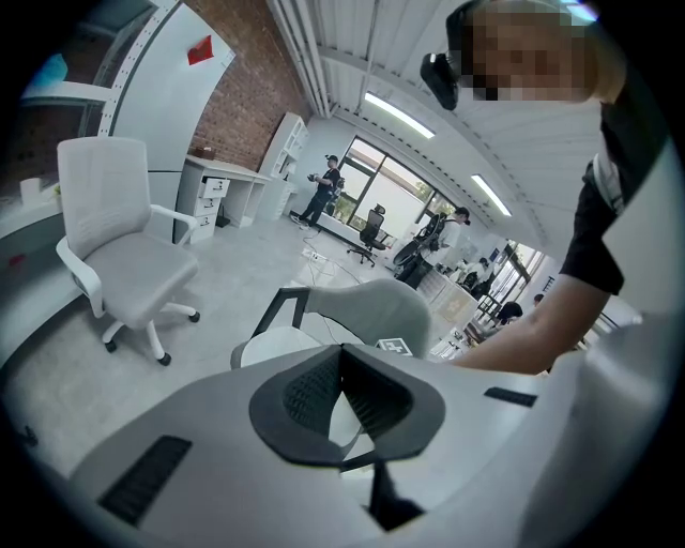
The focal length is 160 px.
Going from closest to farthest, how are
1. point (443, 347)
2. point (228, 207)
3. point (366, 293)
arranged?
point (366, 293), point (228, 207), point (443, 347)

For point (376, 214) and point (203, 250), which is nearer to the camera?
point (203, 250)

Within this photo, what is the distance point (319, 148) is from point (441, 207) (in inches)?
137.78

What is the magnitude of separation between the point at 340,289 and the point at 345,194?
149.15 inches

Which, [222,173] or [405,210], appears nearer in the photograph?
[222,173]

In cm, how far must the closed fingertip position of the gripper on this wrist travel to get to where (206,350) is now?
94.6

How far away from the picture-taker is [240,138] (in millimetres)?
1560

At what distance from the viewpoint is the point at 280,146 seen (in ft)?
7.189

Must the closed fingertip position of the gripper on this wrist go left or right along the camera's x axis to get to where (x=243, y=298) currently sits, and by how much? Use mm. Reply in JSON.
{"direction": "left", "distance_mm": 701}

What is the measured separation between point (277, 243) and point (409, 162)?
3.657 metres

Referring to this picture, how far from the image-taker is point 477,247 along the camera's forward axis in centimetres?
398.9

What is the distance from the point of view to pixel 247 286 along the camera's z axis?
1.192m

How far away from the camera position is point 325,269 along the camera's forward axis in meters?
2.176

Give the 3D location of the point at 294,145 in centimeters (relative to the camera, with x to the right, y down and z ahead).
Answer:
(-81.0, -233.4, 251.8)

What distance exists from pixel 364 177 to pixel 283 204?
7.019 feet

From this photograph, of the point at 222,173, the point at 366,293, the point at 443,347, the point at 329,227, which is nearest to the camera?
the point at 366,293

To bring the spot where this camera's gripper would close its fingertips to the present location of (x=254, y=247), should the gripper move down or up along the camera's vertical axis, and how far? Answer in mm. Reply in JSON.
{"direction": "up", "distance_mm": 309}

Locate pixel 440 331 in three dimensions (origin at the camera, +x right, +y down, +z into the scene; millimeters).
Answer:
(1455, 874, 2012)

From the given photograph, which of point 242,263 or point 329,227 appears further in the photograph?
point 329,227

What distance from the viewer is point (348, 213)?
4030 millimetres

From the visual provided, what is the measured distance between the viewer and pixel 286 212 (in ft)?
11.336

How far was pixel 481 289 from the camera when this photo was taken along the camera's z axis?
4039mm

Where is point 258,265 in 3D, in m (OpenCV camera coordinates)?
(-0.777, -0.042, 1.479)

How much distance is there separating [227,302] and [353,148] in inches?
159.74

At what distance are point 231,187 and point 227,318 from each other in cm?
166.2

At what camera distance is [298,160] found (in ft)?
10.371

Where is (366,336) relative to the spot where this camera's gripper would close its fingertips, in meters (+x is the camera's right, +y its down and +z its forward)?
(0.098, 0.197, 0.470)
